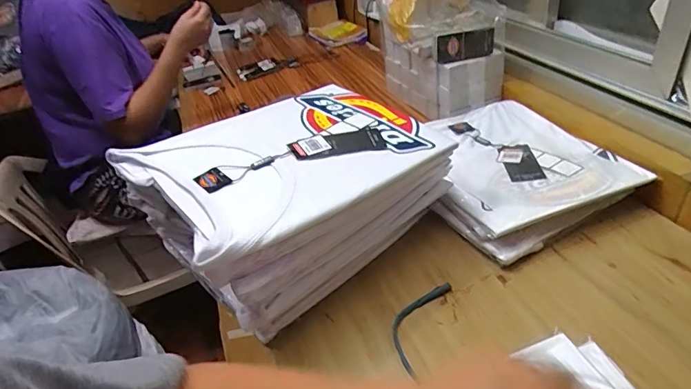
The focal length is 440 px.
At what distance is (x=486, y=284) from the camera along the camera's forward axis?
560 mm

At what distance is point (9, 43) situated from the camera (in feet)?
4.969

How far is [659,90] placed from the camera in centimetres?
64.9

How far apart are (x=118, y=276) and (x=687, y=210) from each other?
136.8 centimetres

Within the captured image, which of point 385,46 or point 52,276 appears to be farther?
point 385,46

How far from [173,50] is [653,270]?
104.3 centimetres

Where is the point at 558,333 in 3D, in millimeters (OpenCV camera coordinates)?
(200, 131, 416)

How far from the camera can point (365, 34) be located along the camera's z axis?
4.830ft

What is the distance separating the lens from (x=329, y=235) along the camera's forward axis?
1.608 ft

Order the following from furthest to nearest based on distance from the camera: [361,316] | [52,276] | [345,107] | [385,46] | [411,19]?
[385,46] → [411,19] → [52,276] → [345,107] → [361,316]

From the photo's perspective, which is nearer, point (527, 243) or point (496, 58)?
point (527, 243)

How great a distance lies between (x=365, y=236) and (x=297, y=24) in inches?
50.89

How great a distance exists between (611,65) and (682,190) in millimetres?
248

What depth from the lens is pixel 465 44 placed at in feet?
2.709

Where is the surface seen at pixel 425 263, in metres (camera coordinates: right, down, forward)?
(0.106, 0.091, 0.587)

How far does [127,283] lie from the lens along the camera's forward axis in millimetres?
1336

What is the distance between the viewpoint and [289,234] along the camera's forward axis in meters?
0.429

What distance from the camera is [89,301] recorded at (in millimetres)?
738

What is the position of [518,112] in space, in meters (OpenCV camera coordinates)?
(0.321, -0.152, 0.821)

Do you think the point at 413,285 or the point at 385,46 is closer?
the point at 413,285

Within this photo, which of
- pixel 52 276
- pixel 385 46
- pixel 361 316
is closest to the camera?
pixel 361 316

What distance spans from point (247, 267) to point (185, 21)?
802mm

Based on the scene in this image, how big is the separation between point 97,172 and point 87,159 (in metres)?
0.054
